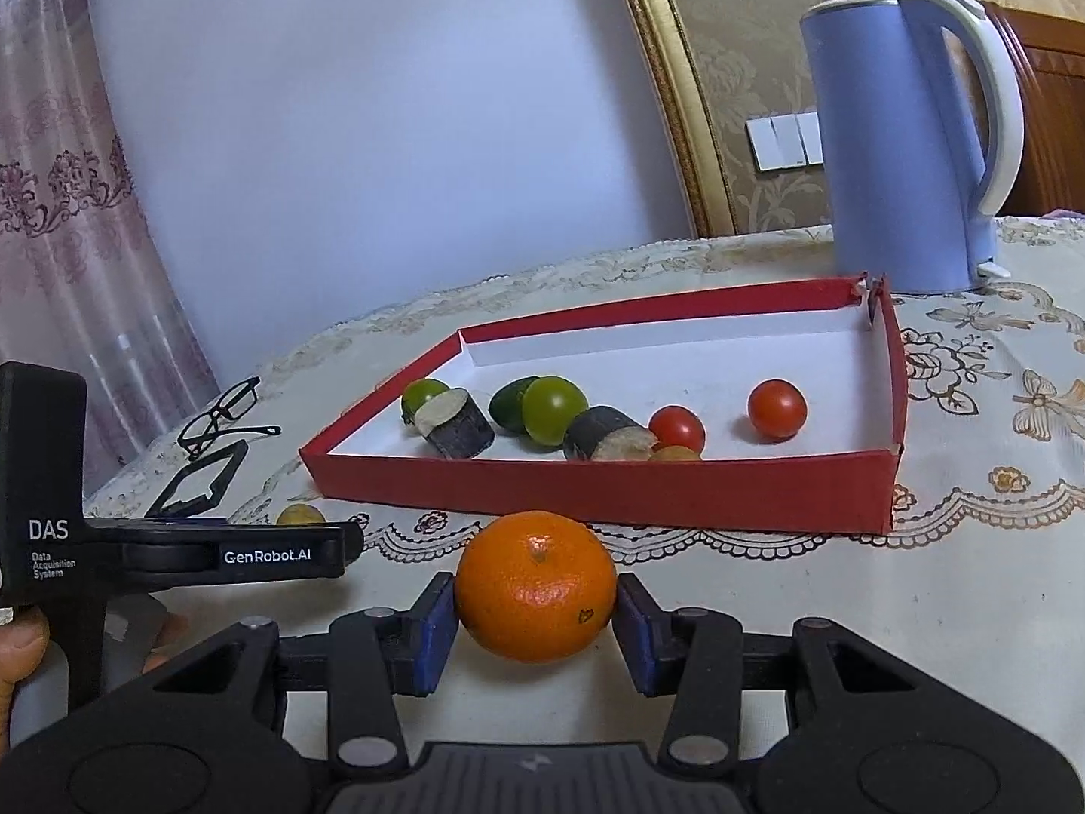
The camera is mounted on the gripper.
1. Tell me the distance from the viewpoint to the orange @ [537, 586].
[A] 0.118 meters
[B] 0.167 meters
[A]
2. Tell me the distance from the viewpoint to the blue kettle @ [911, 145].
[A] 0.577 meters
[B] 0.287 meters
[B]
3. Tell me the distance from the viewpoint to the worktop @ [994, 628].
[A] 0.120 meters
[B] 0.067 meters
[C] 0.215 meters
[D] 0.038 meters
[A]
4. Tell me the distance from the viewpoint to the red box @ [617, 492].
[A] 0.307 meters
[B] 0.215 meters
[B]
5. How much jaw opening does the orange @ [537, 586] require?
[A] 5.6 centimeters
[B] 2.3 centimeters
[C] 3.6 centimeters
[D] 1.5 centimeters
[C]
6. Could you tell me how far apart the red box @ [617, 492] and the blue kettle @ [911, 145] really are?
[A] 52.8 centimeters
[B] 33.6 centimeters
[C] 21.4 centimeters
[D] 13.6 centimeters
[B]
